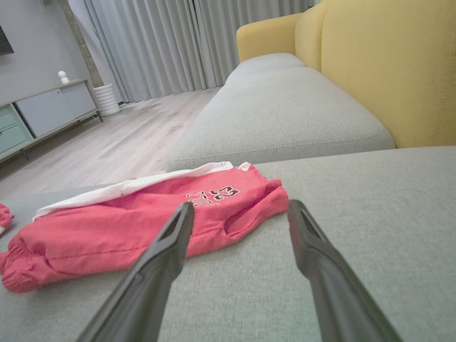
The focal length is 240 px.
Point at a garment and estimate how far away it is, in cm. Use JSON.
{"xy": [88, 235], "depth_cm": 22.7}
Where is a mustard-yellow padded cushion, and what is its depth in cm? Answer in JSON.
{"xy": [310, 34], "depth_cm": 147.4}
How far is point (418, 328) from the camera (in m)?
0.15
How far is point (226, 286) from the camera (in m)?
0.20
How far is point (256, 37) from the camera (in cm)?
234.1
